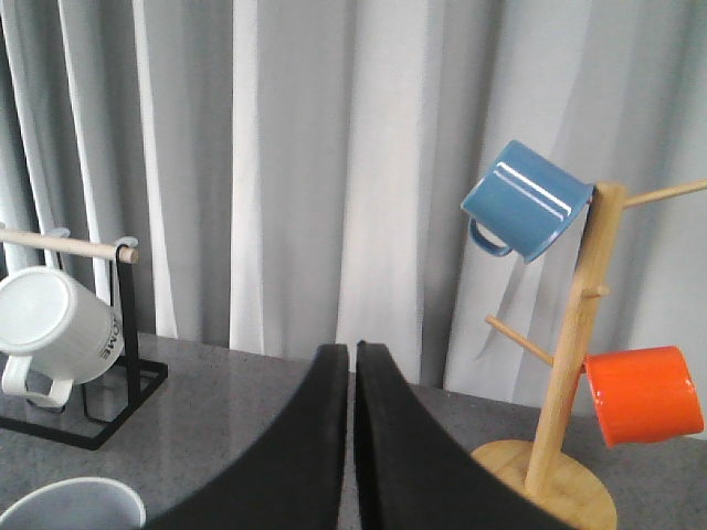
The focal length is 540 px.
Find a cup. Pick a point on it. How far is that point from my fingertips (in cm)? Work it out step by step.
Where the fingertips would meet: pixel (363, 401), depth ≈ 11.7 cm
Cup: pixel (526, 201), depth ≈ 37.7 cm
Ahead = object depth − fingertip depth = 37.7 − 11.7 = 26.0 cm
Right of the fingertips ≈ 11.9 cm
Down from the fingertips ≈ -6.7 cm
Total distance = √(ahead² + right² + down²) = √(26.0² + 11.9² + (-6.7)²) = 29.4 cm
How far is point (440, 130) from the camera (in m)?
0.55
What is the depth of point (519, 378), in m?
0.61
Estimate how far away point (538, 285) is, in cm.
56.2
